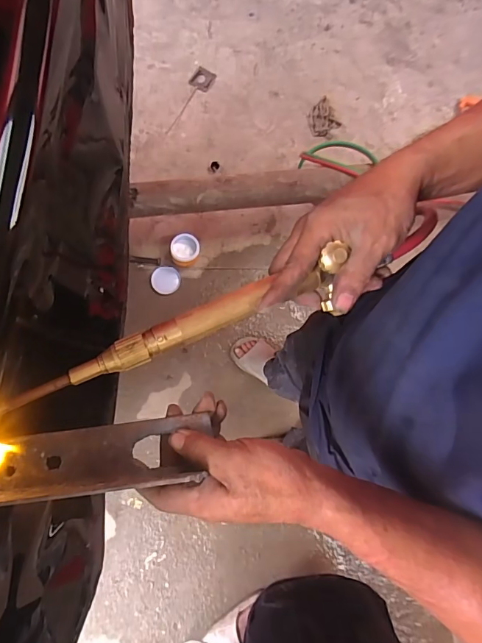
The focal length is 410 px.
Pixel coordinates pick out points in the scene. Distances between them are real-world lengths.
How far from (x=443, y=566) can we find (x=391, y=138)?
5.720 ft

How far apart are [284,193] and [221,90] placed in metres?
0.660

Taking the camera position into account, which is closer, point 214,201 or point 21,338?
point 21,338

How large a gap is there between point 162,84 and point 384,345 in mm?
1696

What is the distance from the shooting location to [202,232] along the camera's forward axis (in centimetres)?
154.3

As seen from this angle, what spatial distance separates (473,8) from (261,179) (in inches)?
54.80

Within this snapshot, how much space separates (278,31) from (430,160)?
5.954ft

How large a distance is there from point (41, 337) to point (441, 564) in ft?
1.340

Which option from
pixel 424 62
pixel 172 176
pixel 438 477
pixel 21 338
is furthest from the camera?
pixel 424 62

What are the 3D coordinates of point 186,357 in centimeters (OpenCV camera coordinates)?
(-19.9, 12.6, 141.8)

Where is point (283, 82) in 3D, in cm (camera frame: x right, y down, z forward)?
(16.5, -100.1, 175.8)

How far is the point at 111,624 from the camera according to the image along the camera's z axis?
122.5cm

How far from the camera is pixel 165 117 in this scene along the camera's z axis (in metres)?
1.672

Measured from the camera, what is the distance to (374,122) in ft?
5.745

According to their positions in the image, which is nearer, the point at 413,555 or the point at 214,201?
the point at 413,555

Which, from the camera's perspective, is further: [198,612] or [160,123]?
[160,123]

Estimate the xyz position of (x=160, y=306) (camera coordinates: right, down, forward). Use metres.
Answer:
(-0.305, -0.055, 1.475)

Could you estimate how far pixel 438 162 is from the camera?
14.01 inches

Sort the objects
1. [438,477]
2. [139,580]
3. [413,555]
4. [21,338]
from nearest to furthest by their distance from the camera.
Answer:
[413,555] → [438,477] → [21,338] → [139,580]

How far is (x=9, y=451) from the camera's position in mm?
326

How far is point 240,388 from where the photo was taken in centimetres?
142.5

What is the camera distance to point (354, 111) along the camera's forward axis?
1786 millimetres

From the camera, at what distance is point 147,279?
147.9cm
